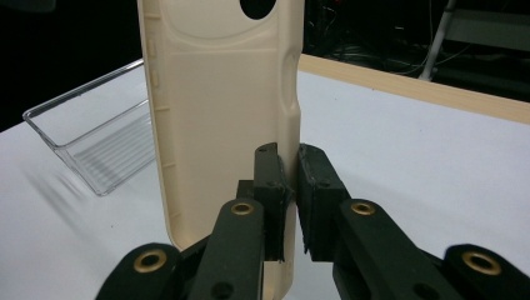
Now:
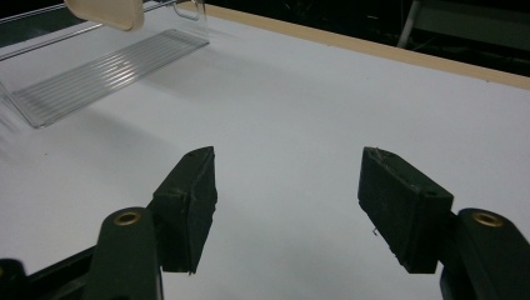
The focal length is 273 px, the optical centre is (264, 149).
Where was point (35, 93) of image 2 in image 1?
[95, 154]
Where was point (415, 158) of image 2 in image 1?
[489, 233]
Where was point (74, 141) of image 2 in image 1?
[136, 211]
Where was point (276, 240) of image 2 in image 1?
out of view
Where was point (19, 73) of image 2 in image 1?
[78, 131]
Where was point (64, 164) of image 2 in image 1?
[130, 238]
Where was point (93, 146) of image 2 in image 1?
[154, 217]
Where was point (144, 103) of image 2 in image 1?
hidden
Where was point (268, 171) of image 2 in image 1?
hidden
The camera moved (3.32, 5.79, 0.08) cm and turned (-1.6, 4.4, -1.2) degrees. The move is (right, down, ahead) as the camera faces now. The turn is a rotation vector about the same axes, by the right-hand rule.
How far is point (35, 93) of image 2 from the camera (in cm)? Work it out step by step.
Match in image 1: (95, 154)
Lens distortion: small
Without the rotation = (95, 154) rotated by (1.6, -4.4, 1.2) degrees = (64, 142)
Parallax in y = 142 − 93 = 49 px
Pixels from centre = 142 − 149 = -7 px
Depth = (focal length × move down − pixels from centre × move ahead) / parallax = (273 × 5.79 − (-7) × 0.08) / 49 = (1580.67 − (-0.56)) / 49 = 1581.23 / 49 = 32.3 cm
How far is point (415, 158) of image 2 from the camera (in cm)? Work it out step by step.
Match in image 1: (489, 233)
Lens distortion: small
Without the rotation = (489, 233) rotated by (1.6, -4.4, 1.2) degrees = (453, 224)
Parallax in y = 224 − 158 = 66 px
Pixels from centre = 224 − 149 = 75 px
Depth = (focal length × move down − pixels from centre × move ahead) / parallax = (273 × 5.79 − 75 × 0.08) / 66 = (1580.67 − 6) / 66 = 1574.67 / 66 = 23.9 cm
